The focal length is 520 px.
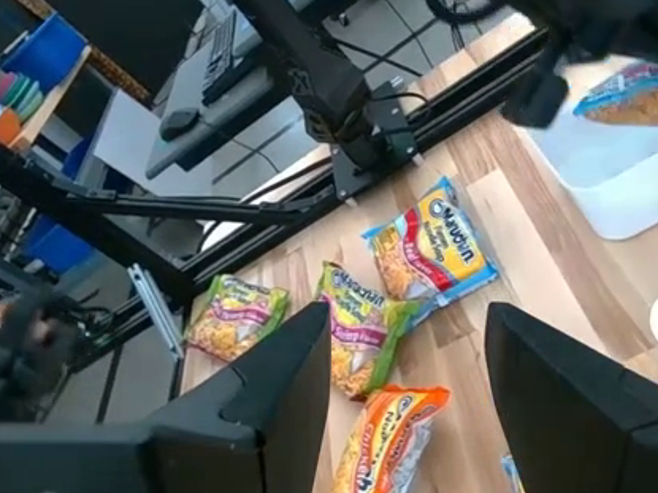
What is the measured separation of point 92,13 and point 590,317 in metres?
3.999

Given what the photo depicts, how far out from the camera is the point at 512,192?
1.760 ft

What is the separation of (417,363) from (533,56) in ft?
1.416

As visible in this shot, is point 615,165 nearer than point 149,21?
Yes

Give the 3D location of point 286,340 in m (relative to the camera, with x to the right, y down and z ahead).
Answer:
(-0.007, 0.015, 0.085)

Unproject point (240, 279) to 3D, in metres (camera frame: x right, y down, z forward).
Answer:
(-0.119, 0.045, 0.703)

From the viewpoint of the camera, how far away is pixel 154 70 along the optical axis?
379.1 centimetres

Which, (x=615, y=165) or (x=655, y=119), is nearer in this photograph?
(x=655, y=119)

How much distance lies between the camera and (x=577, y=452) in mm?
68

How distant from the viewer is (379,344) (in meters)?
0.478

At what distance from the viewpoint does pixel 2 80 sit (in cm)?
219.9

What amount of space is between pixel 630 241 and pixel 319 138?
38.6 cm

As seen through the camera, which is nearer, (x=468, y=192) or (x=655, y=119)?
(x=655, y=119)

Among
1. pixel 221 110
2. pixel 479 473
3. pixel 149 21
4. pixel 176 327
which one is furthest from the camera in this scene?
pixel 149 21

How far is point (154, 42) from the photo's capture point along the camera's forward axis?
12.275ft

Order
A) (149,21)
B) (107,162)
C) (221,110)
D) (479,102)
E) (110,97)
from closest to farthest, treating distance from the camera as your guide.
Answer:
(479,102) < (221,110) < (107,162) < (110,97) < (149,21)

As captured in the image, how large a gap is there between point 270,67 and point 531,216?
2.399 feet

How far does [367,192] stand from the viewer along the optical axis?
704 mm

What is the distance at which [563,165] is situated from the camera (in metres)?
0.496

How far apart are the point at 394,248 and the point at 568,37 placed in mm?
277

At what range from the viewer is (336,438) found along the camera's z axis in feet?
1.613

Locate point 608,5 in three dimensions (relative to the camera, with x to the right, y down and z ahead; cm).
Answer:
(16.5, -14.3, 28.8)

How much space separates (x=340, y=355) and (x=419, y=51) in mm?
2200
